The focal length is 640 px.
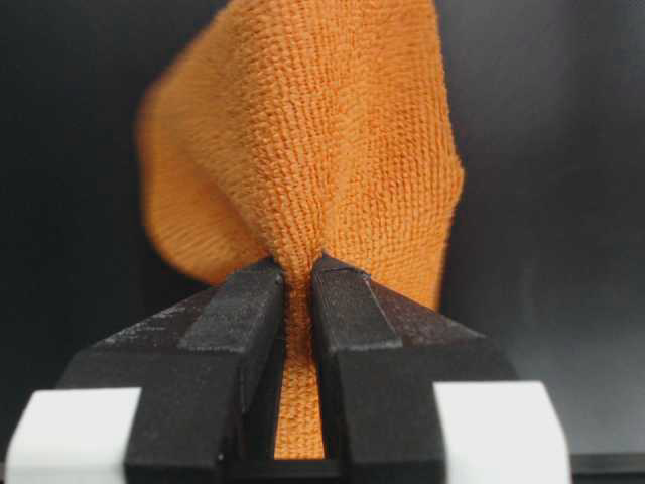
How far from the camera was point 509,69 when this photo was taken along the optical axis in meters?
0.212

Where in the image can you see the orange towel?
(313, 152)

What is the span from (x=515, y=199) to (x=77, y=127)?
149 millimetres

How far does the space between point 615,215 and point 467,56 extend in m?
0.073

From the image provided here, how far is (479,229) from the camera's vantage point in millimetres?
219

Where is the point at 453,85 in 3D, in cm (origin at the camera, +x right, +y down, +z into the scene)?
(4.8, -5.1, 21.5)

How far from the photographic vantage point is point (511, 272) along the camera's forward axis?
220mm

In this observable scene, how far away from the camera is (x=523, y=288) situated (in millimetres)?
220

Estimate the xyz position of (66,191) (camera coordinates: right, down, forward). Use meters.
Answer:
(-0.082, -0.016, 0.215)

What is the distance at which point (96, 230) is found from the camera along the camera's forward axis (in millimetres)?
217

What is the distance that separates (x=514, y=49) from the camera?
211 mm

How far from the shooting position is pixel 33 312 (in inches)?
8.75

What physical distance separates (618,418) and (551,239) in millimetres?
69

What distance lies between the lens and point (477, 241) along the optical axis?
0.720ft

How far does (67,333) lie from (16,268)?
0.028 metres
